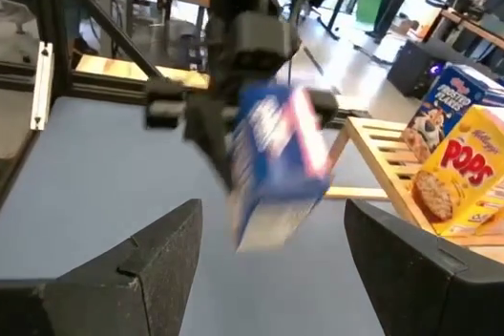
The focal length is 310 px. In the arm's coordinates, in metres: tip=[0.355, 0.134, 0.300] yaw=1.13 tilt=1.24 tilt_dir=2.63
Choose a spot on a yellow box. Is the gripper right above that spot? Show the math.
Yellow box: at (488, 159)
Spot straight below the gripper: below the picture
Offset right in the picture ≈ 0.219 m
Offset up in the picture ≈ 0.144 m
Picture right, in the arm's axes = (cos(yaw), sin(yaw)) = (cos(1.13), sin(1.13)) = (0.427, 0.904)
Picture up, in the arm's axes = (-sin(yaw), cos(yaw)) = (-0.904, 0.427)
Move = offset right * picture right + offset up * picture up = 0.219 * (0.427, 0.904) + 0.144 * (-0.904, 0.427) = (-0.037, 0.259) m
Goal = tip + move = (0.355, 0.134) + (-0.037, 0.259) = (0.318, 0.393) m
Distance to move = sqrt((-0.037)^2 + 0.259^2) = 0.262 m
Lined up (within 0.02 m)? 0.262 >= 0.02, so no
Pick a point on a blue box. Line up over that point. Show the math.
Blue box: at (462, 88)
Spot straight below the gripper: below the picture
Offset right in the picture ≈ 0.257 m
Offset up in the picture ≈ 0.273 m
Picture right, in the arm's axes = (cos(yaw), sin(yaw)) = (cos(1.13), sin(1.13)) = (0.427, 0.904)
Picture up, in the arm's axes = (-sin(yaw), cos(yaw)) = (-0.904, 0.427)
Move = offset right * picture right + offset up * picture up = 0.257 * (0.427, 0.904) + 0.273 * (-0.904, 0.427) = (-0.137, 0.349) m
Goal = tip + move = (0.355, 0.134) + (-0.137, 0.349) = (0.218, 0.483) m
Distance to move = sqrt((-0.137)^2 + 0.349^2) = 0.375 m
Lined up before the move (within 0.02 m)? 0.375 >= 0.02, so no
